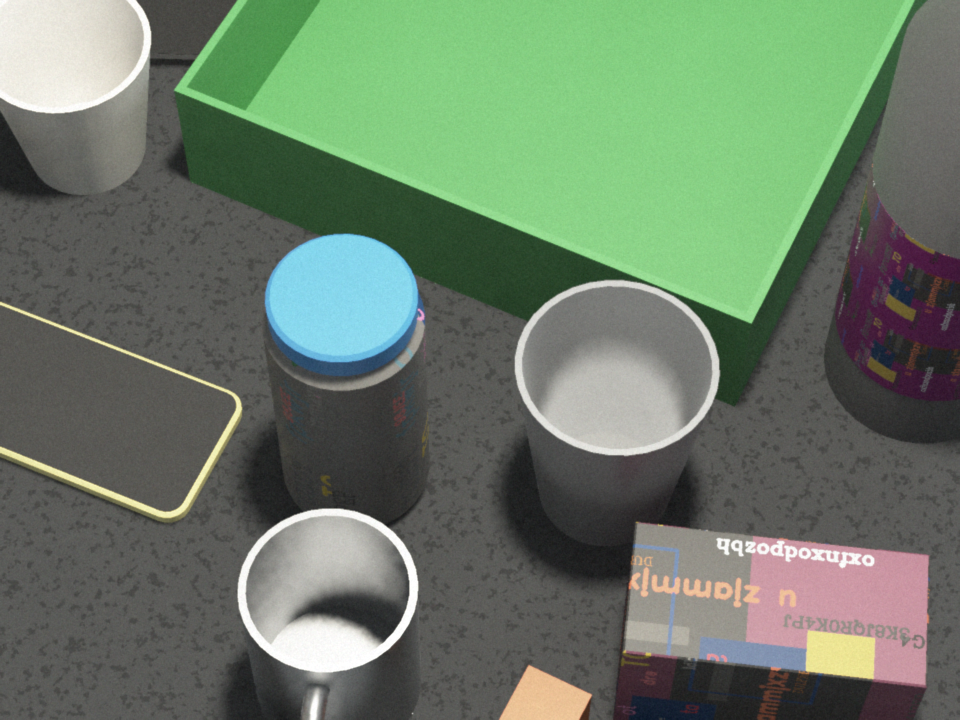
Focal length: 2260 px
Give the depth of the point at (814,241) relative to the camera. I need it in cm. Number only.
112.4
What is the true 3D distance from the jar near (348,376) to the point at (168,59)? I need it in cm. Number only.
32.0
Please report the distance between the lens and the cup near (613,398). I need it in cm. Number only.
105.1
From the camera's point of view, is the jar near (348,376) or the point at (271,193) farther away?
point at (271,193)
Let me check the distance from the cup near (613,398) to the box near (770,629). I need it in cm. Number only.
15.6
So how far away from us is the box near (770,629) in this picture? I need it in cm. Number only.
94.2
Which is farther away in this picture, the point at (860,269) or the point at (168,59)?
point at (168,59)
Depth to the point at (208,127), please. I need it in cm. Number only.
110.1
